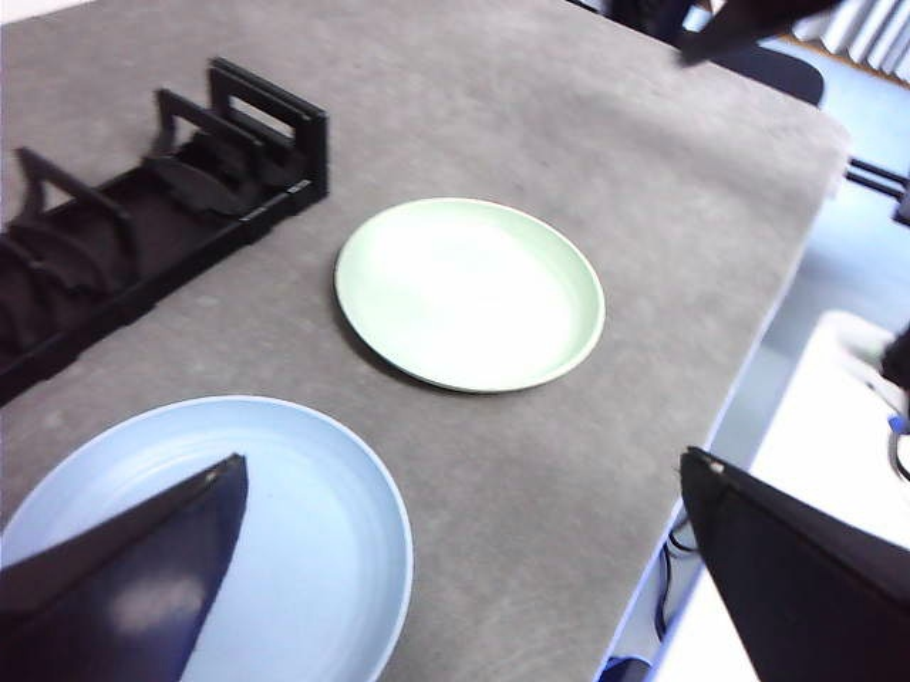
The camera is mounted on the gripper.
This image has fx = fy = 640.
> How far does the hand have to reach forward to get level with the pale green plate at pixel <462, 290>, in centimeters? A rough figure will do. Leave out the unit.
37
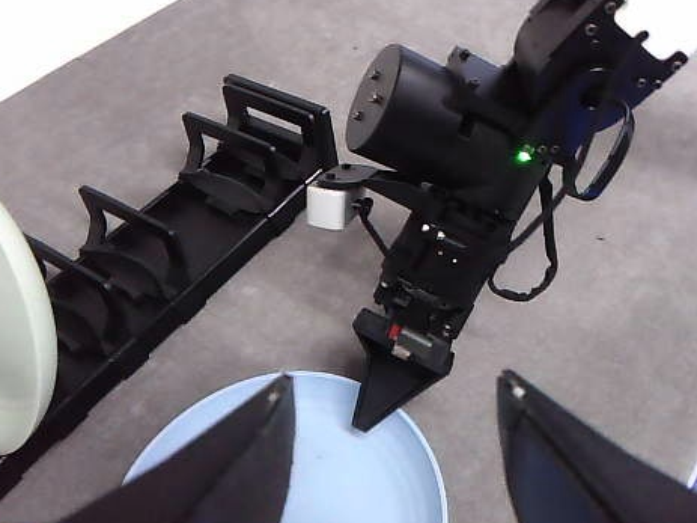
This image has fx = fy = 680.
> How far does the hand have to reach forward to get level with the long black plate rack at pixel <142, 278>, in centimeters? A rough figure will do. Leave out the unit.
38
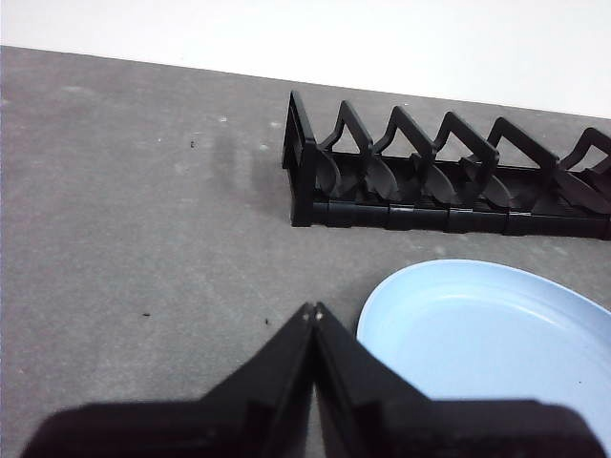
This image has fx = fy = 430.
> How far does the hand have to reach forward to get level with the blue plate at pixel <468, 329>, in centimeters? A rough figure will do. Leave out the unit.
14
